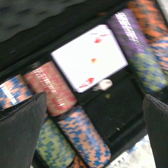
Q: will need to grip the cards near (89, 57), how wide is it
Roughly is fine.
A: 95mm.
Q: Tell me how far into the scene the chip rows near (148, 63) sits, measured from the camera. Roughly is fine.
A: 256mm.
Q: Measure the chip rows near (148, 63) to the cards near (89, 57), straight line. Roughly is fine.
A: 91mm.
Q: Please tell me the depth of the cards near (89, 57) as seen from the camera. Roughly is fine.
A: 247mm.
